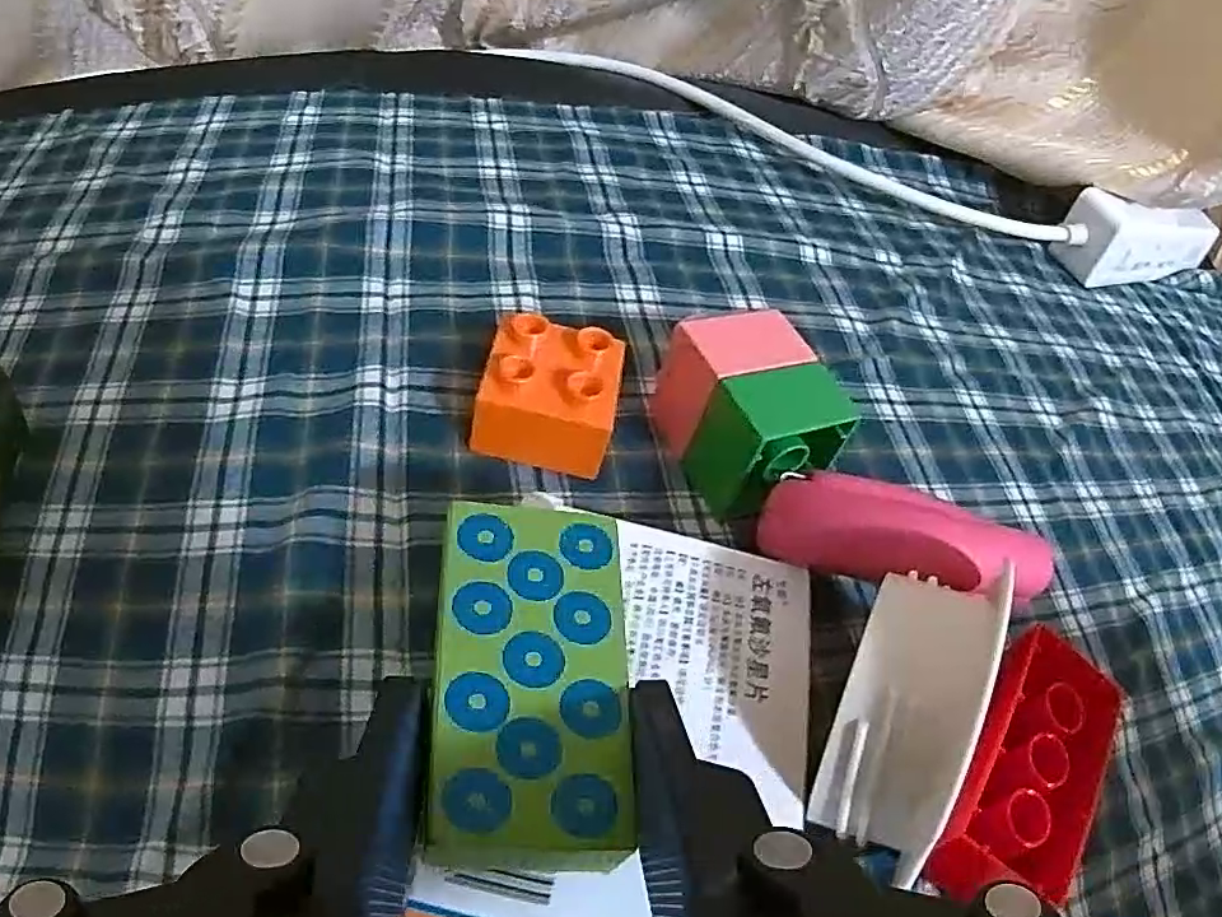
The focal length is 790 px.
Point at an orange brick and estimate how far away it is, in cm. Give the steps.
Pixel: (550, 387)
Opposite edges: (532, 464), (564, 326)
Size in pixels = sqrt((564 - 532)^2 + (464 - 326)^2) = 142 px
Actual size: about 3.5 cm
Distance from the camera = focal length * actual size / size in pixels = 790 * 3.5 / 142 = 19.5 cm
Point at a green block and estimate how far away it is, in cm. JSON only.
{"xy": [775, 422], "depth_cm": 16.7}
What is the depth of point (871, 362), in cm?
23.4
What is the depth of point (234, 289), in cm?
21.1
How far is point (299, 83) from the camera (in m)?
0.30
